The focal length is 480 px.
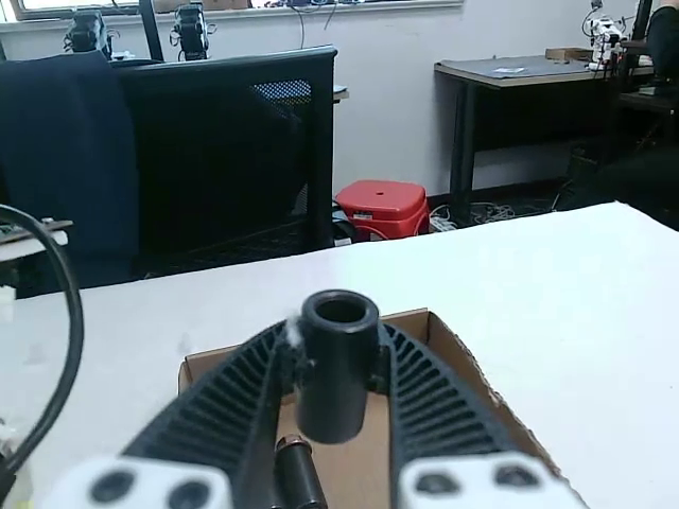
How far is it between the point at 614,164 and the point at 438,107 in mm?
770

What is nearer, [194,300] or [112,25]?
[194,300]

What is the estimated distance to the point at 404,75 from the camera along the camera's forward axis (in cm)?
192.4

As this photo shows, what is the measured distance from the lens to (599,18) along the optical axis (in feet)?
5.592

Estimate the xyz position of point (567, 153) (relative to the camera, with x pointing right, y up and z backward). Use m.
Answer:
(0.944, 0.442, -2.088)

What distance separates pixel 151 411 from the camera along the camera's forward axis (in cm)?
30.4

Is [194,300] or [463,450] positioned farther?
[194,300]

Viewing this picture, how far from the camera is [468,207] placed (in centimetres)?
198.7

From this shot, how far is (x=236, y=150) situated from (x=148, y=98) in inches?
4.85

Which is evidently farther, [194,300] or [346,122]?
[346,122]

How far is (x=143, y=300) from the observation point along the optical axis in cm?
42.7

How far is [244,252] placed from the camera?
0.714 metres

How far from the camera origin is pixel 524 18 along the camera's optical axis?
1919 millimetres

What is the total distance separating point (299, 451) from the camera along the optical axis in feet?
0.810

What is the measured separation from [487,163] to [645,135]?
0.607 meters

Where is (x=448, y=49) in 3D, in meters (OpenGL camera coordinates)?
(0.392, 0.821, -1.916)

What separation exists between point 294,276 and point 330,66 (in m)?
0.261
